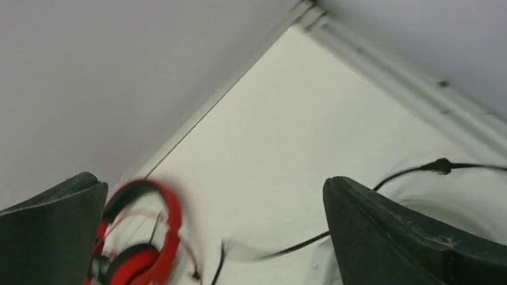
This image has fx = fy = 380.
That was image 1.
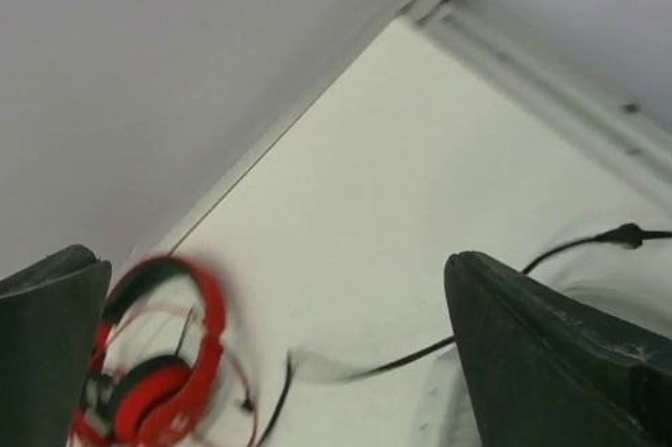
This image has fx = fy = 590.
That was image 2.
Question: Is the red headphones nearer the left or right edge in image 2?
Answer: left

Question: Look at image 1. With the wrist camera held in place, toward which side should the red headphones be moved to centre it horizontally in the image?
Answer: right

